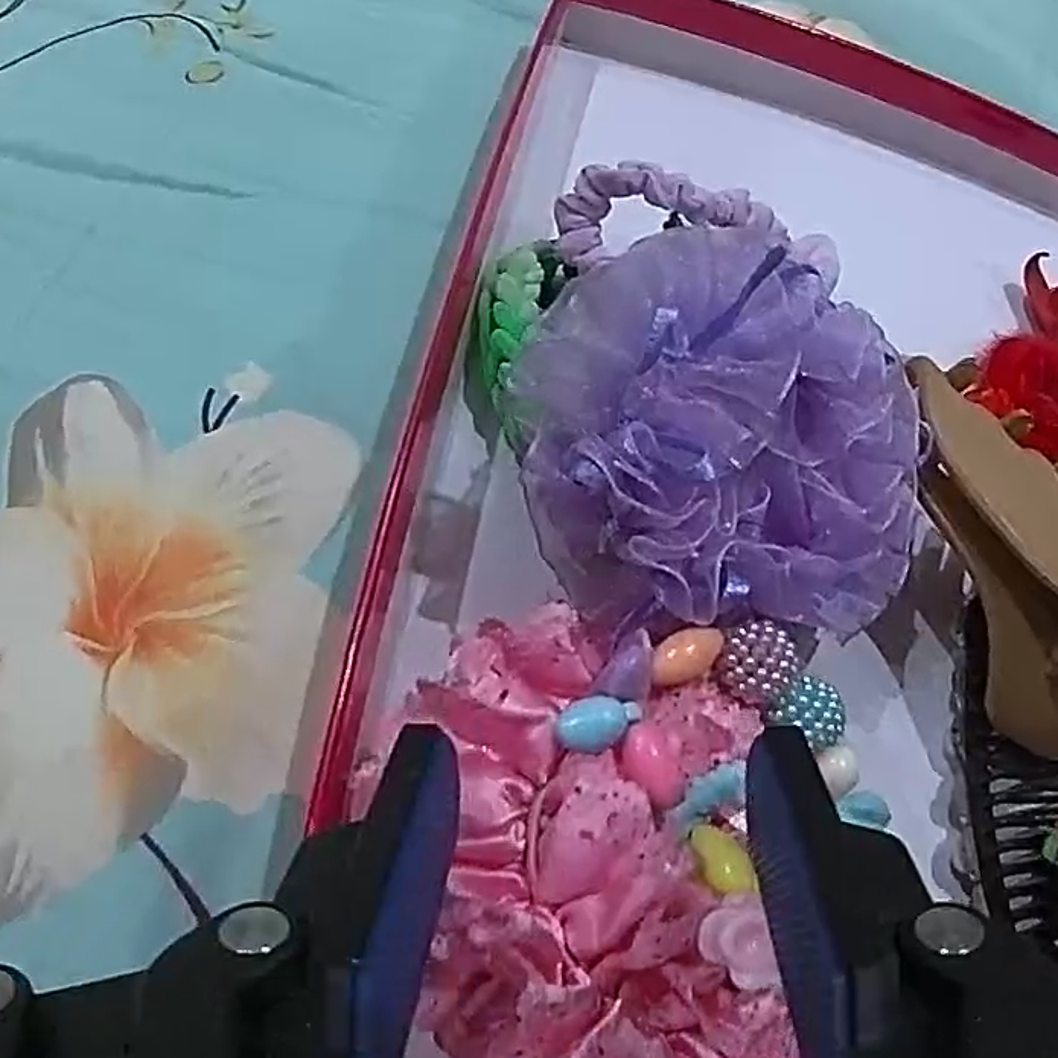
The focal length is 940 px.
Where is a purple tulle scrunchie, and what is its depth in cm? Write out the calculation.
Pixel: (716, 416)
Edge pixels: (714, 226), (714, 621)
Size in the image = 621 − 226 = 395 px
True size ≈ 6.4 cm
Depth = focal length × true size / size in the image = 940 × 6.4 / 395 = 15.2 cm
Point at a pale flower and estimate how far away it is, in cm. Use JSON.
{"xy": [114, 637], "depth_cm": 15.5}
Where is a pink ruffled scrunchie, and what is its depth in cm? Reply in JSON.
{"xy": [606, 1007], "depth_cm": 11.3}
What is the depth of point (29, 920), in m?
0.127
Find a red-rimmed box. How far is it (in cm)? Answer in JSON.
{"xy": [935, 189], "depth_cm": 26.8}
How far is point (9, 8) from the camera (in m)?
0.220
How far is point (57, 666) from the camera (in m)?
0.150
